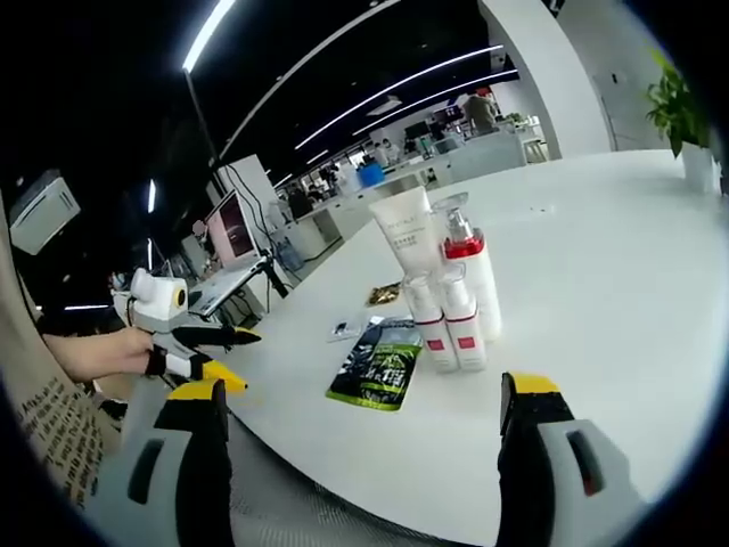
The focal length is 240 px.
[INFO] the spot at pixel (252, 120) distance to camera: 3022mm
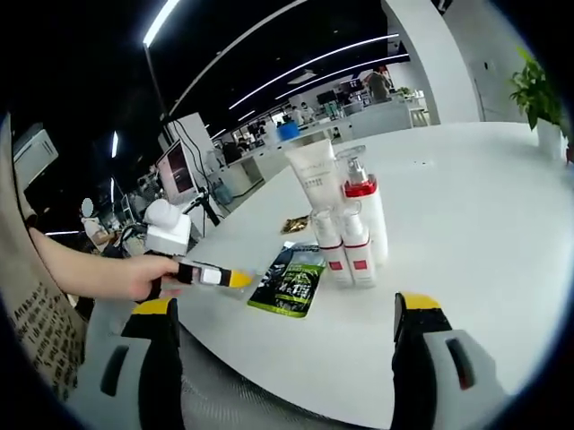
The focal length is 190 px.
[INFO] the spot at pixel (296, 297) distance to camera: 260mm
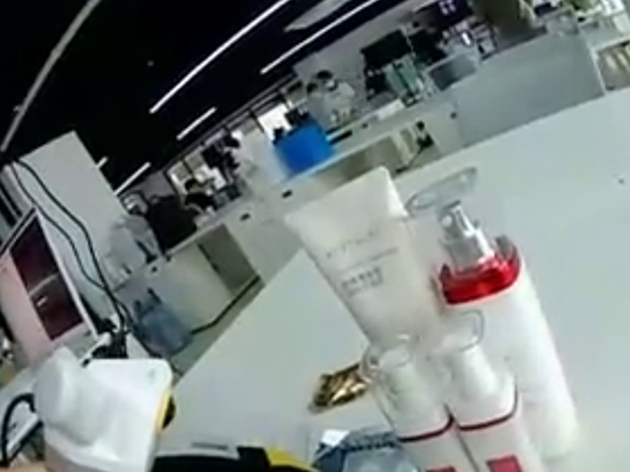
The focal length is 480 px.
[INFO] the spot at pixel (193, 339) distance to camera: 3602mm
